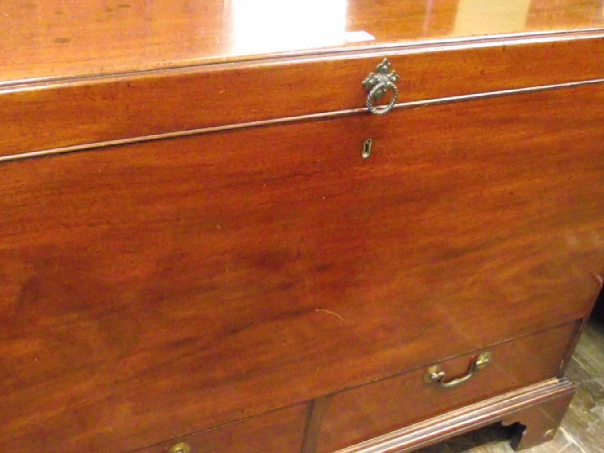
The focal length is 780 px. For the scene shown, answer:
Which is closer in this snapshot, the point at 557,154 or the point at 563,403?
the point at 557,154

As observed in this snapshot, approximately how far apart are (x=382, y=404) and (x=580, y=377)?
1.96ft

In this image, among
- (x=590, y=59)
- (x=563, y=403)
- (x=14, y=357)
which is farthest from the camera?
(x=563, y=403)

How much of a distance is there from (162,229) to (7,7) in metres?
0.28

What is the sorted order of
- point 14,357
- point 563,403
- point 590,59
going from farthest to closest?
point 563,403, point 590,59, point 14,357

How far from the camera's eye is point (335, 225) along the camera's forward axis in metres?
0.90

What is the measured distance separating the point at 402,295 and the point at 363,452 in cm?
30

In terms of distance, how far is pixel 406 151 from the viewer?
2.95 feet

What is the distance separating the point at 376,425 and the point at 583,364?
622mm

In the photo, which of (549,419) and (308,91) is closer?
(308,91)

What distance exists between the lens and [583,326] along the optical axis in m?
1.30

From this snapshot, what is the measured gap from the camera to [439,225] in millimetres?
983

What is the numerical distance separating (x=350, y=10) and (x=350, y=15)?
16 mm

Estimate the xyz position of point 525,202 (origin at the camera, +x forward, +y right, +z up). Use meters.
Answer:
(1.03, 0.28, 0.03)

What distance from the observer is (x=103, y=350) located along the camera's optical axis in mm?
829

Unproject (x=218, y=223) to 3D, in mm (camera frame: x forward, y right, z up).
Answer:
(821, -88, 3)

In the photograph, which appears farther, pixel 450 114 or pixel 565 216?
pixel 565 216

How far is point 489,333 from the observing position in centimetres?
116

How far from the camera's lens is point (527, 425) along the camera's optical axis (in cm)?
136

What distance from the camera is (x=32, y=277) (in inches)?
29.2

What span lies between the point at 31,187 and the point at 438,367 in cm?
69

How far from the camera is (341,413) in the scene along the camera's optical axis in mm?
1118

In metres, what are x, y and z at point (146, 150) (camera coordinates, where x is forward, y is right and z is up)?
(0.74, -0.15, 0.07)
